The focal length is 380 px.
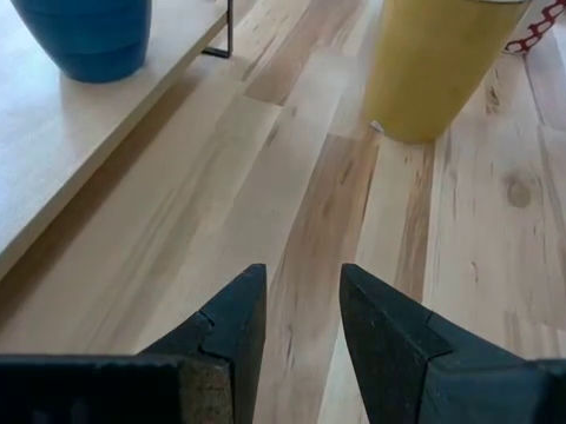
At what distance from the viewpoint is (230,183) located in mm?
271

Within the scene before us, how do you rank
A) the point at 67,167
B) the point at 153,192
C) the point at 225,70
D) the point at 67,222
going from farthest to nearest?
the point at 225,70, the point at 153,192, the point at 67,222, the point at 67,167

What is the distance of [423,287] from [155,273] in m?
0.161

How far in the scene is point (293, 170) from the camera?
28.6 cm

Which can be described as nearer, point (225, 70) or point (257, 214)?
point (257, 214)

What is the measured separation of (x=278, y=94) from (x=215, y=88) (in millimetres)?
57

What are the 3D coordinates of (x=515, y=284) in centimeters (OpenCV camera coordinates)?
(14.6, 4.6, 24.2)

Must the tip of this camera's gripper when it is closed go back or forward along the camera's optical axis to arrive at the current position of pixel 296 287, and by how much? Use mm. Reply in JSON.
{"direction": "forward", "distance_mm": 115}

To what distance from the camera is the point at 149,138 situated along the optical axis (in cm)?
29.1

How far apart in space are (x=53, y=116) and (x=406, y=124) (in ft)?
0.820

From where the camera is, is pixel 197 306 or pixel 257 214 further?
pixel 257 214

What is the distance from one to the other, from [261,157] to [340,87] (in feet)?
0.407

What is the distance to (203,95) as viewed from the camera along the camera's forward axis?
1.088ft

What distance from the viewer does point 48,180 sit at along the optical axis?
20.0cm

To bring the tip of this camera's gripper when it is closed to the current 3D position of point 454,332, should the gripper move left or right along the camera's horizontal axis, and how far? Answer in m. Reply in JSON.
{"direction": "right", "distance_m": 0.023}

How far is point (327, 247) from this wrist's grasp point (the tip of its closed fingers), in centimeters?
13.7

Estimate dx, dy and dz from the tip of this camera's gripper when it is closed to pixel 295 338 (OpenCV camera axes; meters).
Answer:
(-0.001, 0.048, 0.096)

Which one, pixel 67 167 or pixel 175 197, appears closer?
pixel 67 167

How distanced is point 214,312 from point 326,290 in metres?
0.159

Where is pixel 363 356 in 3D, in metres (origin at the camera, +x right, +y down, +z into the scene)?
(0.018, 0.033, 0.086)

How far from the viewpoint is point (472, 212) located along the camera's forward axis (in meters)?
0.277

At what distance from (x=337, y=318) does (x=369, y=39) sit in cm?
33.5

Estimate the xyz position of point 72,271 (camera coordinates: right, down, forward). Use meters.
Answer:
(-0.121, 0.034, 0.216)

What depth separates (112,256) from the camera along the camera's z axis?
225 millimetres

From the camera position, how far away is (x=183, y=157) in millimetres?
282

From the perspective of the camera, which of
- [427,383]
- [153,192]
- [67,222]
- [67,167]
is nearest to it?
[427,383]

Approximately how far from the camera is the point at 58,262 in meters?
0.218
